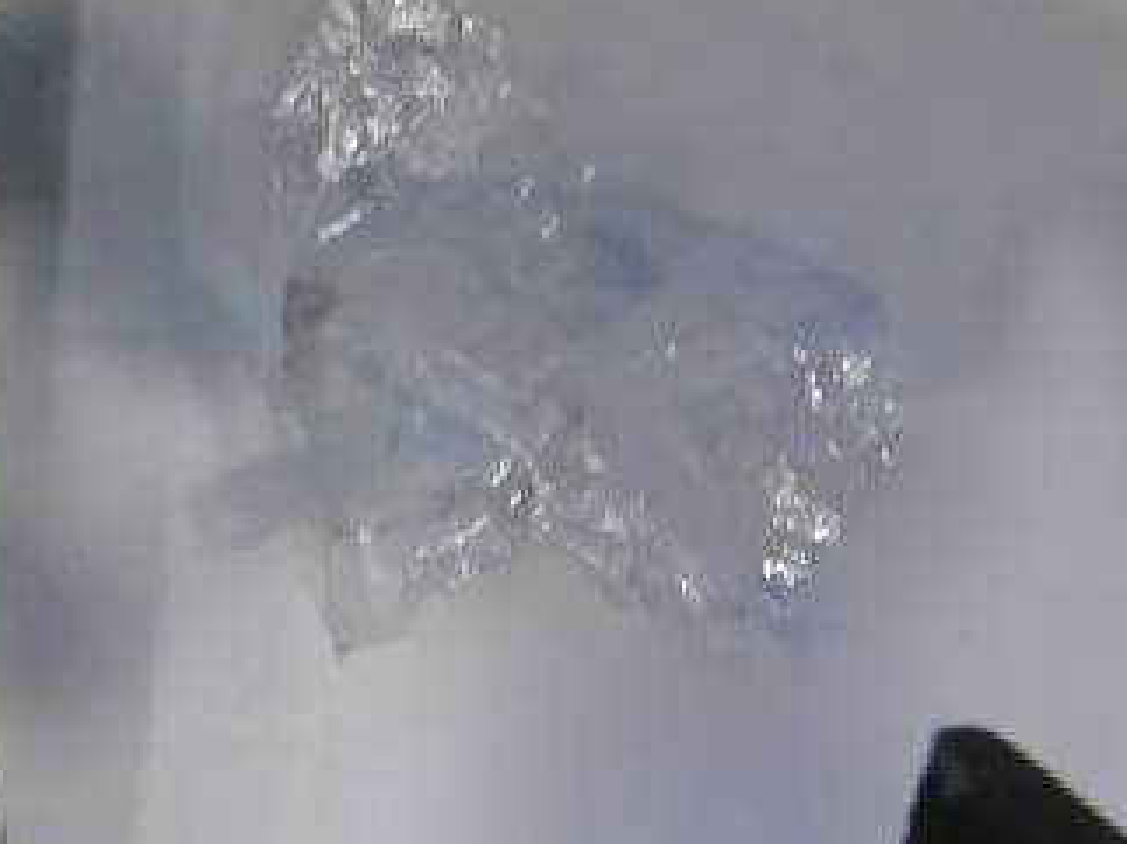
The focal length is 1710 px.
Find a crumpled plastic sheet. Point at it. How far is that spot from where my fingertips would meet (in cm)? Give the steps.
Where the fingertips would meet: pixel (446, 784), depth ≈ 12.1 cm
Crumpled plastic sheet: pixel (561, 386), depth ≈ 21.3 cm
Ahead = object depth - fingertip depth = 21.3 - 12.1 = 9.2 cm
Right of the fingertips ≈ 1.3 cm
Down from the fingertips ≈ -3.0 cm
Total distance = sqrt(ahead^2 + right^2 + down^2) = sqrt(9.2^2 + 1.3^2 + (-3.0)^2) = 9.8 cm
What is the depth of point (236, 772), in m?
0.23
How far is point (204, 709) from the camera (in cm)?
22.8
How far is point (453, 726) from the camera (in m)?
0.23
